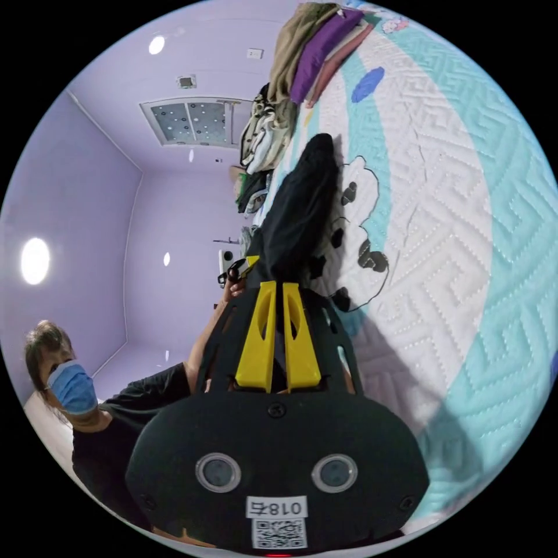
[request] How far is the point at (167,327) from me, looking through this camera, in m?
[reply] 2.757 meters or so.
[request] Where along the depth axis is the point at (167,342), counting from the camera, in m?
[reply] 2.791 meters or so.
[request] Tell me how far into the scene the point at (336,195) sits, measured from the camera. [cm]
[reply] 19.2 centimeters, roughly.
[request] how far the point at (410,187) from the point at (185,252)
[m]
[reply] My estimate is 3.216 meters.
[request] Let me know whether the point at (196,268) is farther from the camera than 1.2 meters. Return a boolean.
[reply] true
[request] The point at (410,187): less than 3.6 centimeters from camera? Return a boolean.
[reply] false
